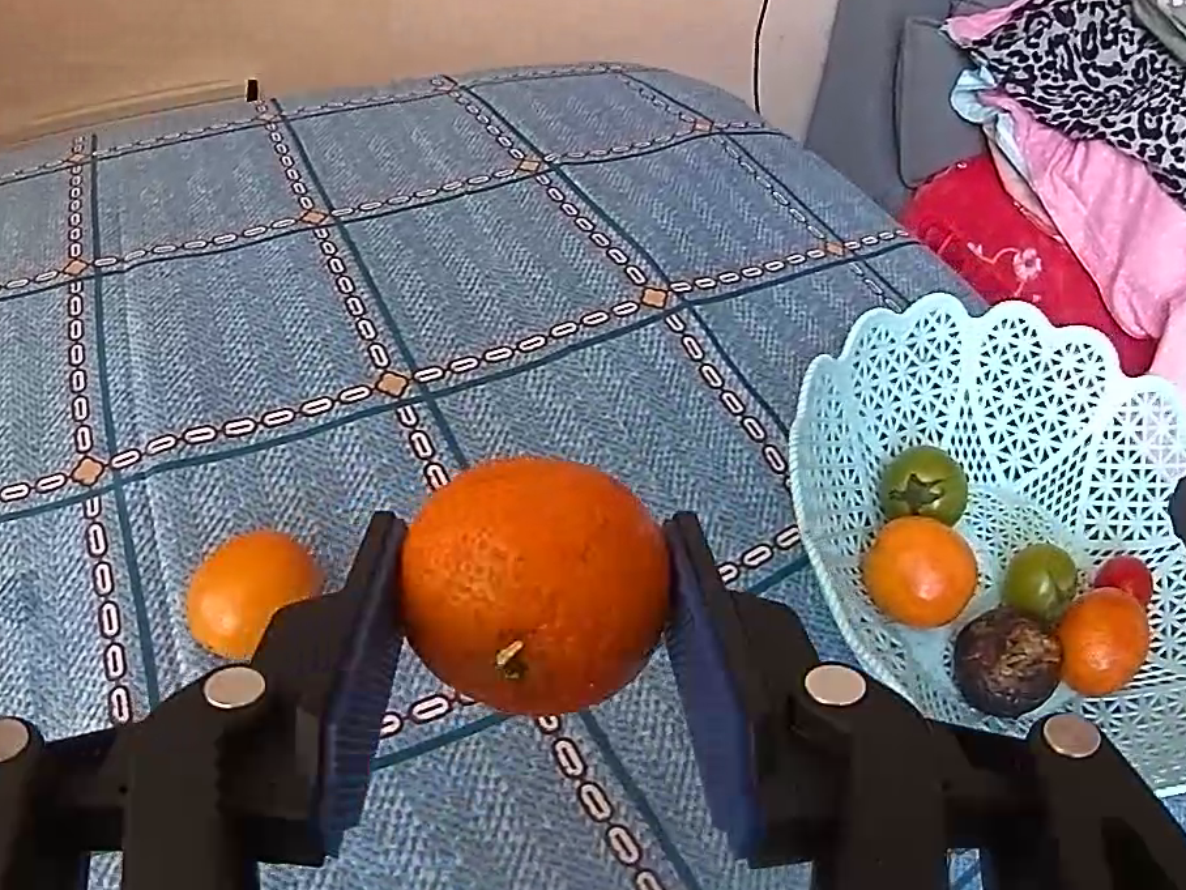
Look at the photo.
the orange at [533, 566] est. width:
3.6 centimeters.
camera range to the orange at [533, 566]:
9.8 centimeters.
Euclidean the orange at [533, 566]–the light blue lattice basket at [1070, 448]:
29.9 centimeters.
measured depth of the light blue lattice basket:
28.6 centimeters.
